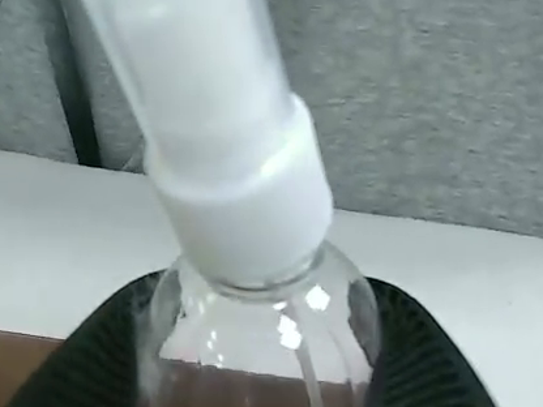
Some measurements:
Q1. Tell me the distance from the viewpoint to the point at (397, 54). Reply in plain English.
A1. The point at (397, 54) sits 282 mm from the camera.

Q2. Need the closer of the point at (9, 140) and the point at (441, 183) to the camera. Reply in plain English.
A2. Looking at the point at (9, 140) and the point at (441, 183), the camera sits closer to the point at (441, 183).

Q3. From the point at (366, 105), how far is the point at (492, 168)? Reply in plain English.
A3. The distance separating the point at (366, 105) and the point at (492, 168) is roughly 73 mm.

